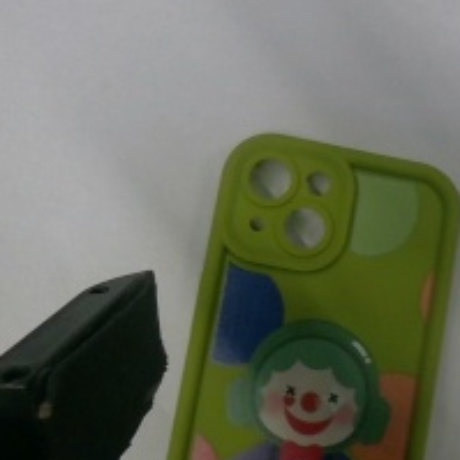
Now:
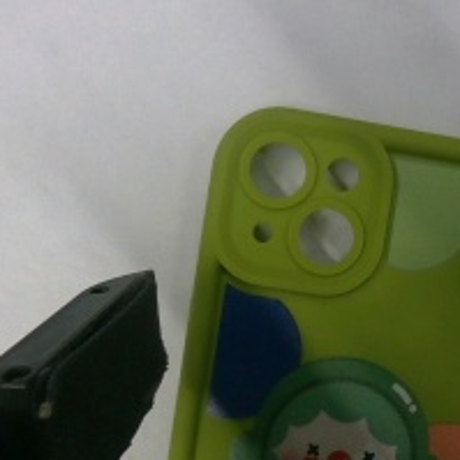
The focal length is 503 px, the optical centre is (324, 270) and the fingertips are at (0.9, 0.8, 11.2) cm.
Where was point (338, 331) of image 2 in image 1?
[312, 299]
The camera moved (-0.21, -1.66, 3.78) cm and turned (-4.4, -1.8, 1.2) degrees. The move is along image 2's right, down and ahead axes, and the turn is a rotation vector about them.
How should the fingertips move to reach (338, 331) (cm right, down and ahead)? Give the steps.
Same point in image 1: (312, 299)
Lens distortion: small
With the camera's turn undone = (312, 299) rotated by (4.4, 1.8, -1.2) degrees = (328, 260)
Disparity in y = 260 − 331 = -71 px
Pixels from centre = 260 − 270 = -10 px
Depth = (focal length × move down − pixels from centre × move ahead) / disparity = (503 × (-1.66) − (-10) × 3.78) / (-71) = (-834.98 − (-37.8)) / (-71) = -797.18 / (-71) = 11.2 cm
Right of the camera = (x − centre x) × depth / focal length = (338 − 324) × 11.2 / 503 = 0.3 cm
Down from the camera = (y − centre y) × depth / focal length = (331 − 270) × 11.2 / 503 = 1.4 cm
Offset = (right, down, depth) − fingertips = (0.3, 1.4, 11.2) − (0.9, 0.8, 11.2) = (-0.6, 0.6, 0.0) cm
Between the fingers? yes
